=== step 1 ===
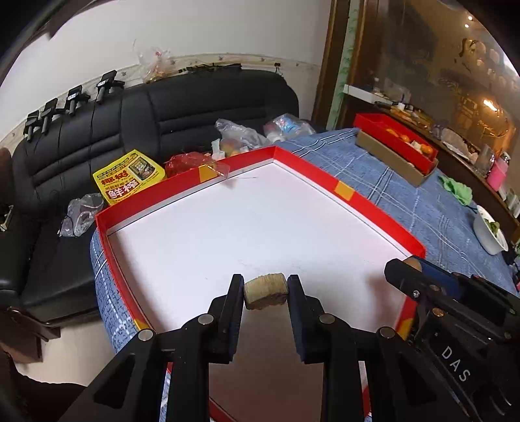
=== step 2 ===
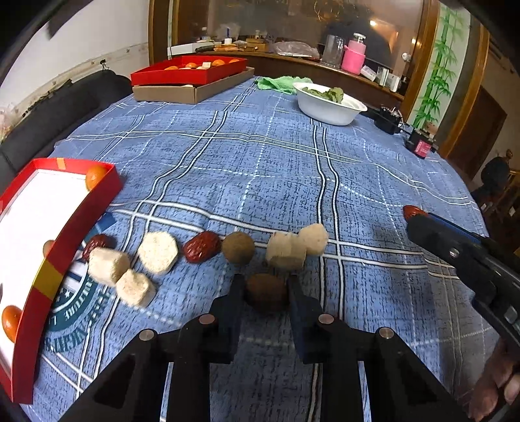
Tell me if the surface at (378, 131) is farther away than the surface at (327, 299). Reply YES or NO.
YES

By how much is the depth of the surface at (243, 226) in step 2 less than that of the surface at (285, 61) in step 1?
87.8 centimeters

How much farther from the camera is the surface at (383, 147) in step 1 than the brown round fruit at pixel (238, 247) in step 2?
25.3 centimeters

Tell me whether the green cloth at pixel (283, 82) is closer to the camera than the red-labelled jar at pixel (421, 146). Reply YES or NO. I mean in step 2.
NO

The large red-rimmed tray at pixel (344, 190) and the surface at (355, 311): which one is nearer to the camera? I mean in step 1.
The surface at (355, 311)

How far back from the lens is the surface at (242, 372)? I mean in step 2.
9.4 centimeters

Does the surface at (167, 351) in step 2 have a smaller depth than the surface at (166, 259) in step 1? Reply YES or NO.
YES

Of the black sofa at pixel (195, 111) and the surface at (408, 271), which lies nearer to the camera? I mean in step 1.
The surface at (408, 271)

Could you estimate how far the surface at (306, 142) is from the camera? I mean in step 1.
38.3 centimeters

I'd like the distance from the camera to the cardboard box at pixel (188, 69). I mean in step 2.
29.0 centimeters

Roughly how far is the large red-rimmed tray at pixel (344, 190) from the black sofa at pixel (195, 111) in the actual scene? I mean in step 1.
93.1 centimeters

